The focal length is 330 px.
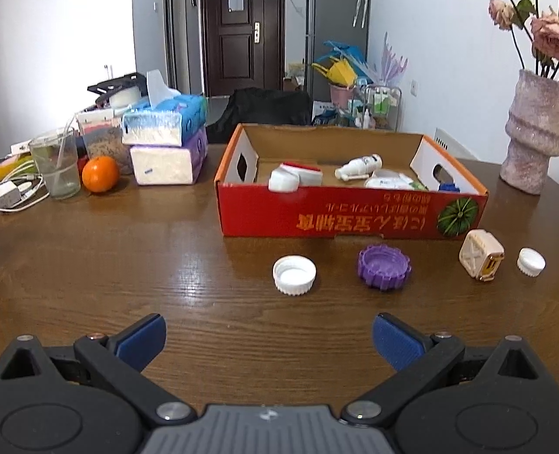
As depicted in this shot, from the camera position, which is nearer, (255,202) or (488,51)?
(255,202)

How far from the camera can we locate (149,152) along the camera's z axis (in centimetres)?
45.4

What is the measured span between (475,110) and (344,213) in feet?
3.73

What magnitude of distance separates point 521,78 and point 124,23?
269.7 cm

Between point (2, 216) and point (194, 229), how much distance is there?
1.243 feet

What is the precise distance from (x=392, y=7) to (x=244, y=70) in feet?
9.20

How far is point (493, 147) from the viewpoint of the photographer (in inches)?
39.11

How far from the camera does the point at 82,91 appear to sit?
230.3 centimetres

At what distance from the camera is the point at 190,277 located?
318mm

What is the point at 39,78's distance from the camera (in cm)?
217.3

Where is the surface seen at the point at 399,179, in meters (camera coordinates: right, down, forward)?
(0.161, -0.065, 0.416)

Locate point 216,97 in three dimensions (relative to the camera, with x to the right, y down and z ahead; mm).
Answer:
(-899, -1880, 4400)

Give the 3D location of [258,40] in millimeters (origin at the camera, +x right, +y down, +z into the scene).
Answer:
(-278, -2607, 4014)

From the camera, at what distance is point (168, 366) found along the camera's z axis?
9.08 inches

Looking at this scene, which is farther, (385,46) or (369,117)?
(385,46)

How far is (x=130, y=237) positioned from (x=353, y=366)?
0.30m

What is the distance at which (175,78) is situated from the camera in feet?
11.13

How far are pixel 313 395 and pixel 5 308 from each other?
333 mm

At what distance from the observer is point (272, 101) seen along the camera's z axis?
5.499ft

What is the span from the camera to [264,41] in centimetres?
402.1

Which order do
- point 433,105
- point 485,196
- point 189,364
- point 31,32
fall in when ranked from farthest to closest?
point 31,32 → point 433,105 → point 485,196 → point 189,364

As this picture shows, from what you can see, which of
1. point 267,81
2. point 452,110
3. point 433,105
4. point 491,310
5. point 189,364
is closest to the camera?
point 189,364

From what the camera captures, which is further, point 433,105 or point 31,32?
point 31,32
